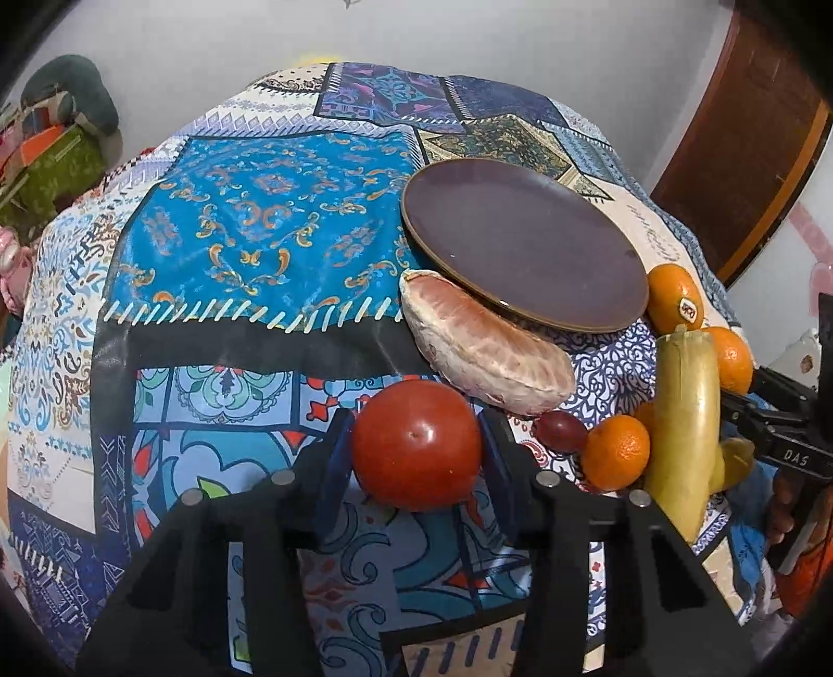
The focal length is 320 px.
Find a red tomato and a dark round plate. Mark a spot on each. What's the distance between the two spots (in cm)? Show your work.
Red tomato: at (415, 433), depth: about 9.6 cm
Dark round plate: at (501, 229), depth: about 22.1 cm
Gap in the image plane: about 12.5 cm
Depth gap = 22.1 - 9.6 = 12.5 cm
Straight-line distance = sqrt(gap in the image plane^2 + depth gap^2) = sqrt(12.5^2 + 12.5^2) = 17.7 cm
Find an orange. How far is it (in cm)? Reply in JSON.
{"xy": [614, 456], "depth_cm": 11.5}
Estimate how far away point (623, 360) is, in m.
0.17
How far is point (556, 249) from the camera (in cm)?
22.1
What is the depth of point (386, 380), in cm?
14.4
